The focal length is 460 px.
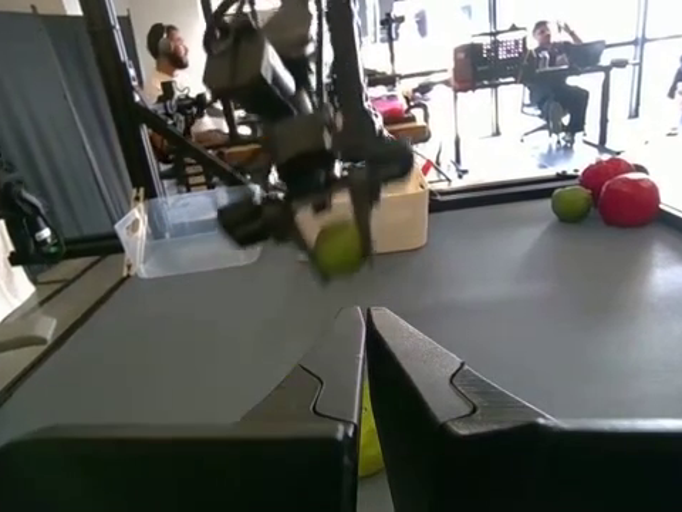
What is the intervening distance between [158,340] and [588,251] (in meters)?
0.496

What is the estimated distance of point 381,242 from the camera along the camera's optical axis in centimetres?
60.8

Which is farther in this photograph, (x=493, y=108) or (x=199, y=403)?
(x=493, y=108)

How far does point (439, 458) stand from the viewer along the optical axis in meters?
0.061

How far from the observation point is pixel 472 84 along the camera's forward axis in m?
3.181

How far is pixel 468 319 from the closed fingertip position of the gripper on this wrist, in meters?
0.355

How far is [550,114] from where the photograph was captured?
3.281 m

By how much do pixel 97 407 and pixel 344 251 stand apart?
0.262m

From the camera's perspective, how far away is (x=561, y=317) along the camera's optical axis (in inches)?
16.60

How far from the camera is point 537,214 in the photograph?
66.6cm

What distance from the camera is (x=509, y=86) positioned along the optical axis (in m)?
3.200

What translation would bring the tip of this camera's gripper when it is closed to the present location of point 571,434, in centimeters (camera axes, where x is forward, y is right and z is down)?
(-7.3, 0.9, -0.5)

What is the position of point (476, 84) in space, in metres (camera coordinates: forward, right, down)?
(3.183, 0.938, -1.185)

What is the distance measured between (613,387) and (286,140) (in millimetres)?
316

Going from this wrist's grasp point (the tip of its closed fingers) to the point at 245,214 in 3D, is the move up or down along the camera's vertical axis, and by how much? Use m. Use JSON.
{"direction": "up", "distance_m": 0.056}

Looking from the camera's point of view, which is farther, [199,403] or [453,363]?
[199,403]

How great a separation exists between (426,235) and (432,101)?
2.833 metres

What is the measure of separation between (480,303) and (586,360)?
4.70 inches

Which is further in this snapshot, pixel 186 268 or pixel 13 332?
pixel 186 268

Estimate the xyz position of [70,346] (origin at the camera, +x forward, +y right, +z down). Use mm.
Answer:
(519, -311, 103)

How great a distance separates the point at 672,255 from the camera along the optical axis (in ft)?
1.620

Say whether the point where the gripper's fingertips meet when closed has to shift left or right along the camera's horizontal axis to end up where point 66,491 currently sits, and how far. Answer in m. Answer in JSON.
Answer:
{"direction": "left", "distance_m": 0.029}

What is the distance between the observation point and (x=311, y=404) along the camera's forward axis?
62 mm

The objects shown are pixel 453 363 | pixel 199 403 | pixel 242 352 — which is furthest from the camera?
pixel 242 352

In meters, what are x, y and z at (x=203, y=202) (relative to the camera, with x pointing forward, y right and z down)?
(0.727, -0.218, -0.085)

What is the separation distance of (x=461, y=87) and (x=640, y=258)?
9.746 feet

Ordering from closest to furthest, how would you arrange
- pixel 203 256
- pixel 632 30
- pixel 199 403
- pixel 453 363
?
1. pixel 453 363
2. pixel 199 403
3. pixel 203 256
4. pixel 632 30
